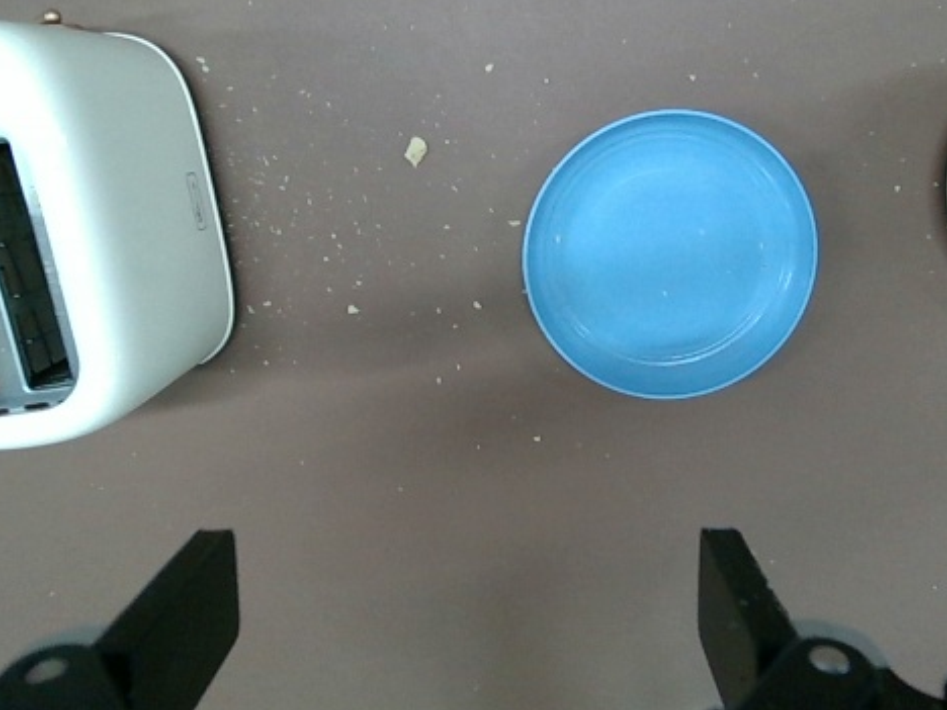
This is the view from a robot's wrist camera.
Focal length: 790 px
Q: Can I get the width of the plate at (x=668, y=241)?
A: 19.7cm or so.
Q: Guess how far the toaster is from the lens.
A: Estimated at 38.3cm.
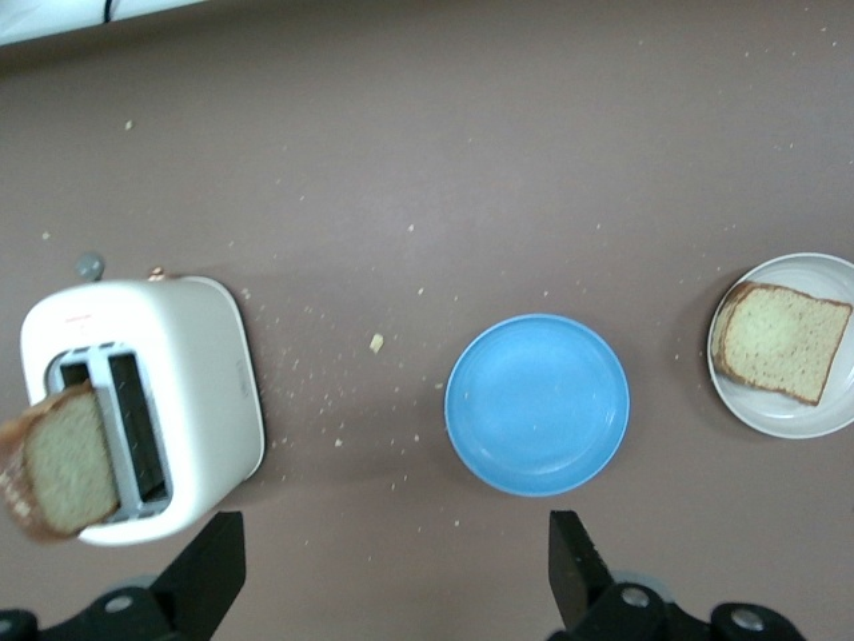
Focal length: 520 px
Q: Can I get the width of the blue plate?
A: 19.7cm or so.
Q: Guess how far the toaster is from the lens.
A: Estimated at 42.0cm.
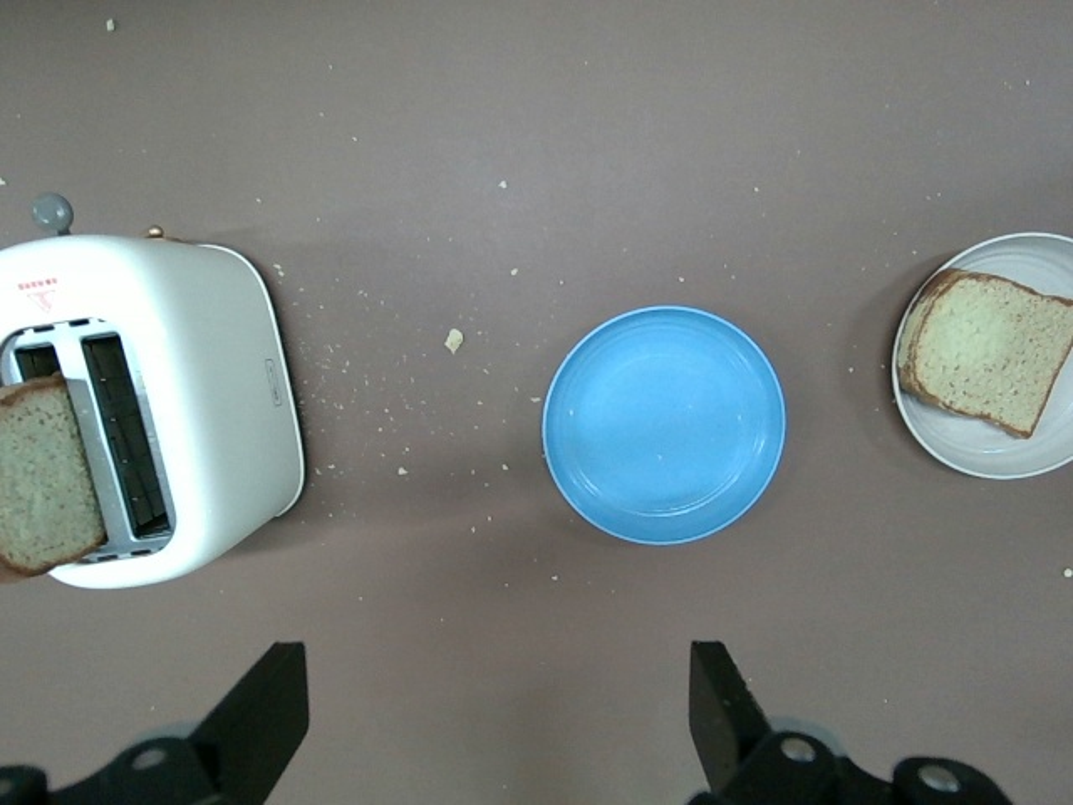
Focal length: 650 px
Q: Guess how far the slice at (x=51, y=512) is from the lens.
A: Estimated at 37.6cm.
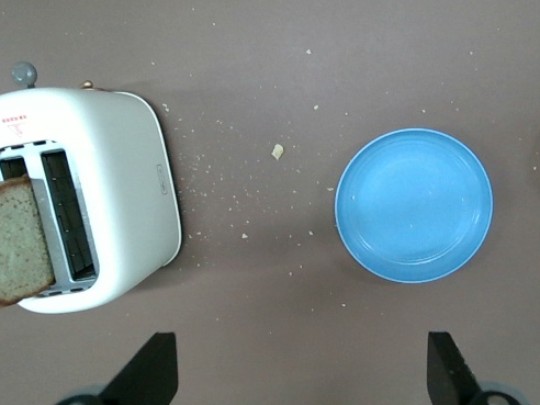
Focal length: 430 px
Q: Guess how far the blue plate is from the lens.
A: Estimated at 55.2cm.
